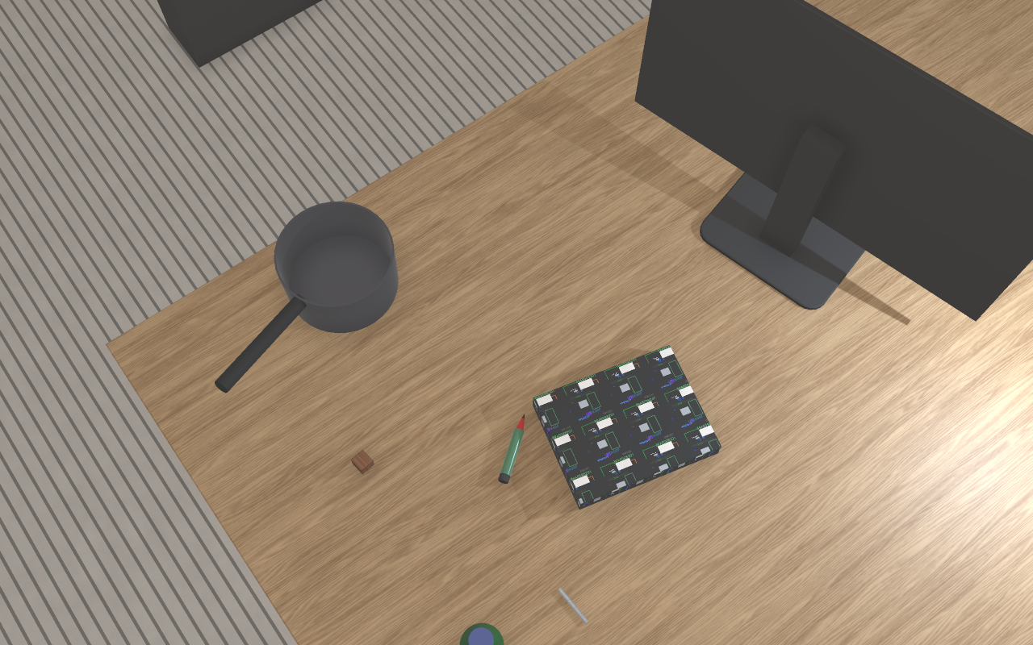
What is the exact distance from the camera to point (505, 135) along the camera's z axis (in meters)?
1.770

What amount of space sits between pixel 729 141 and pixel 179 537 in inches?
55.77

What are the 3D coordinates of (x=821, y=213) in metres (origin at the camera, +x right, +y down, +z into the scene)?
(0.435, -0.156, 1.582)

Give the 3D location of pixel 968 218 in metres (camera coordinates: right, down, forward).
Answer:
(0.565, -0.130, 1.388)

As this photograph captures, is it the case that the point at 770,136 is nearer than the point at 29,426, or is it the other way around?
the point at 770,136

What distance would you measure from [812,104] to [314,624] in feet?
3.063

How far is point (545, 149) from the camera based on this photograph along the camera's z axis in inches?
69.29

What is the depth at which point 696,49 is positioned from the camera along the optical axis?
4.902 feet

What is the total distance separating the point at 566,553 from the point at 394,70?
1660 millimetres

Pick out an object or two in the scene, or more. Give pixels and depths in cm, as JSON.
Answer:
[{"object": "monitor", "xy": [839, 152], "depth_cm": 142.9}, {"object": "pot", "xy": [328, 273], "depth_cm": 166.1}]

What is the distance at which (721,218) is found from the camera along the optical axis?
169.8 cm

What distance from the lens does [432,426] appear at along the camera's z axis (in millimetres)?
1565

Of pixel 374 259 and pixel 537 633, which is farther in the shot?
pixel 374 259

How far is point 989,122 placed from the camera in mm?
1247

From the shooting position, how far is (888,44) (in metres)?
1.851

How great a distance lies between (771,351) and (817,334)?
0.244ft

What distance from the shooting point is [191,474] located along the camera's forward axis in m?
1.534

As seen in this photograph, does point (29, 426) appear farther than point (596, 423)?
Yes
